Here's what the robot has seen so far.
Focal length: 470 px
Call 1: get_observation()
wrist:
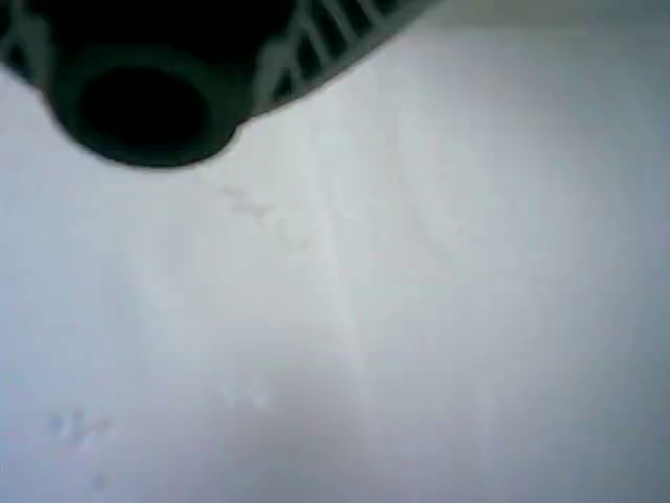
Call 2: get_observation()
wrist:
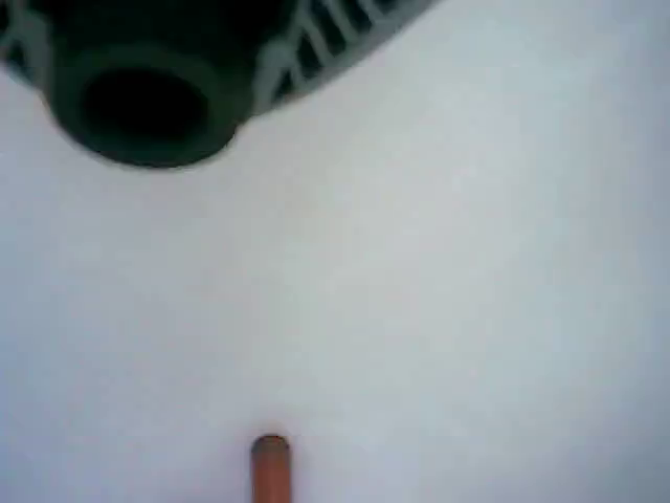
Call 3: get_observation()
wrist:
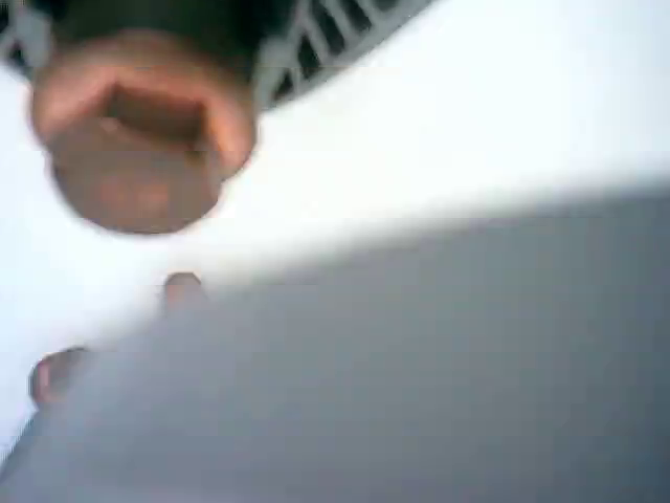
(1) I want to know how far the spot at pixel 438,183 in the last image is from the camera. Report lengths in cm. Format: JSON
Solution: {"answer_cm": 30.9}
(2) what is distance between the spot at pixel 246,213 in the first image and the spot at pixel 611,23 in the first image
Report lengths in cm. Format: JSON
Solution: {"answer_cm": 16.0}
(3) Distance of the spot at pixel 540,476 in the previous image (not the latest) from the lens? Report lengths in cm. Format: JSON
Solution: {"answer_cm": 19.0}
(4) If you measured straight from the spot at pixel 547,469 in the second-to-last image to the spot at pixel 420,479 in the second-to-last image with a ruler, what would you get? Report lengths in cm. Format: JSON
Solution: {"answer_cm": 5.1}
